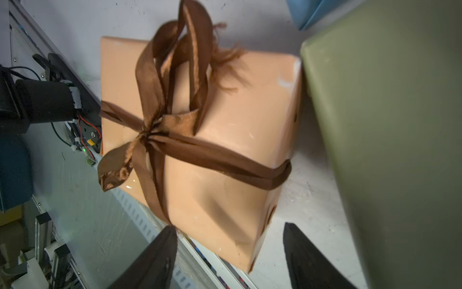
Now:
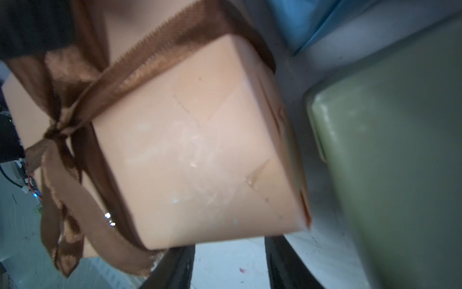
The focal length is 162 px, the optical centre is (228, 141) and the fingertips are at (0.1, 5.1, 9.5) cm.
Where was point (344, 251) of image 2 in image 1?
[332, 193]
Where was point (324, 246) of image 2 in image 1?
[316, 189]
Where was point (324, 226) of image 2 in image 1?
[316, 173]
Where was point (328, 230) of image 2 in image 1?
[320, 176]
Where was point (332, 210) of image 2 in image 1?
[324, 160]
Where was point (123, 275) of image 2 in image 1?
[149, 219]
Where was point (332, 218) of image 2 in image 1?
[323, 166]
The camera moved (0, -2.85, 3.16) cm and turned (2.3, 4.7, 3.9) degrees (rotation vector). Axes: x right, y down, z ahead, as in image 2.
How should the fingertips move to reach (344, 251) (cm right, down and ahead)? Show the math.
Match in image 1: (332, 193)
Lens distortion: small
Without the rotation = (332, 193) rotated by (-2.3, -4.7, -3.9) degrees = (319, 191)
Disparity in y = 191 − 251 = -60 px
Pixels from centre = 191 − 141 = 50 px
Depth = (focal length × move down − pixels from centre × move ahead) ÷ disparity = (162 × (-2.85) − 50 × 3.16) ÷ (-60) = (-461.7 − 158) ÷ (-60) = -619.7 ÷ (-60) = 10.3 cm
Right of the camera ≈ 7.4 cm
Down from the camera ≈ 6.6 cm
Offset = (right, down, depth) − fingertips = (7.4, 6.6, 10.3) − (0.1, 5.1, 9.5) = (7.3, 1.5, 0.8) cm
If I closed now, would that point be between the fingertips? no
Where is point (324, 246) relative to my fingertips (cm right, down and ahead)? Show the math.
Match in image 1: (316, 189)
Lens distortion: small
Without the rotation = (316, 189) rotated by (-2.3, -4.7, -3.9) degrees = (304, 189)
Disparity in y = 189 − 246 = -57 px
Pixels from centre = 189 − 141 = 48 px
Depth = (focal length × move down − pixels from centre × move ahead) ÷ disparity = (162 × (-2.85) − 48 × 3.16) ÷ (-57) = (-461.7 − 151.68) ÷ (-57) = -613.38 ÷ (-57) = 10.8 cm
Right of the camera ≈ 6.4 cm
Down from the camera ≈ 6.6 cm
Offset = (right, down, depth) − fingertips = (6.4, 6.6, 10.8) − (0.1, 5.1, 9.5) = (6.3, 1.5, 1.3) cm
If I closed now, would that point be between the fingertips? no
